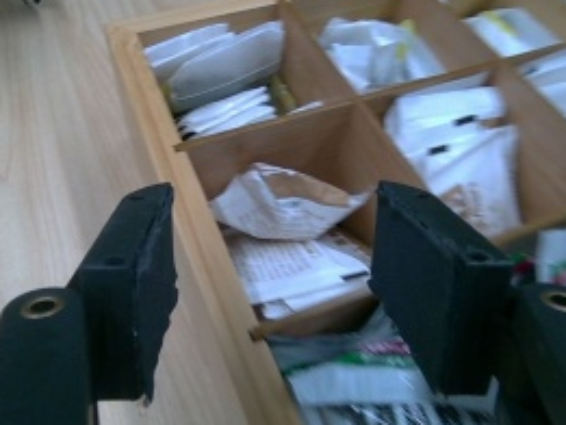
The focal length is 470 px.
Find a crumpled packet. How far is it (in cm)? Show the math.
Pixel: (276, 198)
Edges: (223, 189), (340, 222)
Size in the image = √((340 - 223)² + (222 - 189)²) = 122 px
Physical size ≈ 4.7 cm
Depth = focal length × physical size / size in the image = 470 × 4.7 / 122 = 18.1 cm
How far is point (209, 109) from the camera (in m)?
0.204
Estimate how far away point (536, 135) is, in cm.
18.8
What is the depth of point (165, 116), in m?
0.173
